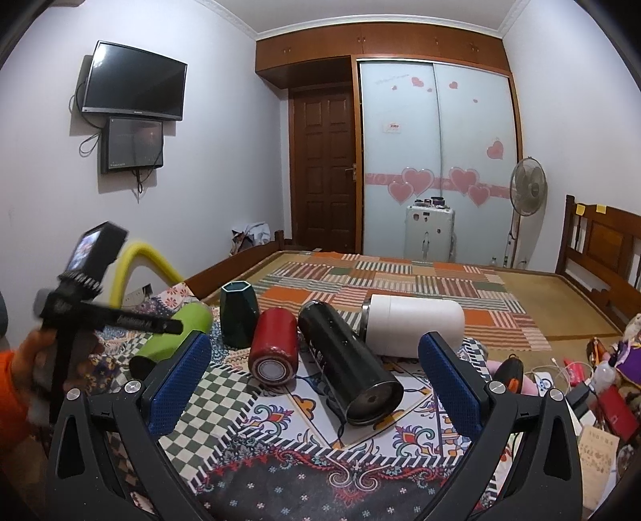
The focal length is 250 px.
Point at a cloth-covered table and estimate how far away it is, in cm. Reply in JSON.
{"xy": [280, 472], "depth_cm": 15.8}
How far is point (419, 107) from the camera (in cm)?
168.8
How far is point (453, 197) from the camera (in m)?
1.84
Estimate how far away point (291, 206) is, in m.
3.00
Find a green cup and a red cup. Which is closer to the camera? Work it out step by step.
Green cup: at (194, 320), depth ≈ 33.2 cm
Red cup: at (275, 340), depth ≈ 27.4 cm
Depths: 27.4 < 33.2
Answer: red cup
